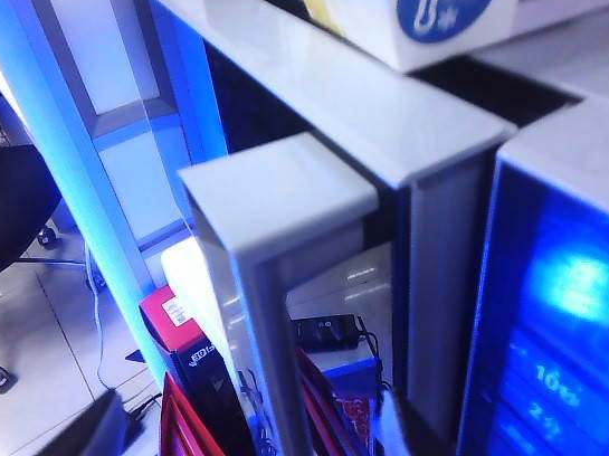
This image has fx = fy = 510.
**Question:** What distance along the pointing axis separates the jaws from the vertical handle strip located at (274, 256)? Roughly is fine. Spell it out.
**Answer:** Two centimetres.

